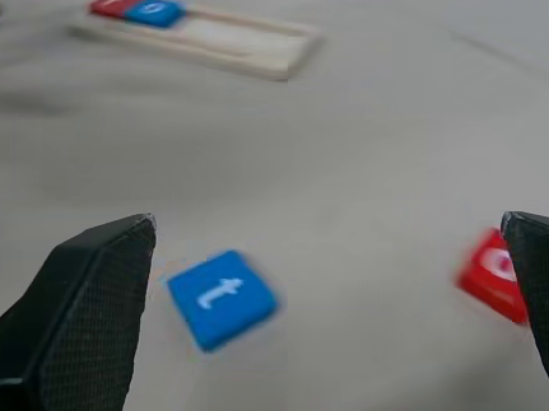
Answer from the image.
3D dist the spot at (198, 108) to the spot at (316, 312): 5.5 in
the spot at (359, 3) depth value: 14.0 in
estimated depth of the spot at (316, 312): 7.1 in
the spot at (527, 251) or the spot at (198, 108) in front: the spot at (527, 251)
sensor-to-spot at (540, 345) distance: 3.5 in
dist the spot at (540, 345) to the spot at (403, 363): 3.1 in
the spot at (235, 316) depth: 6.9 in
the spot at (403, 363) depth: 6.4 in
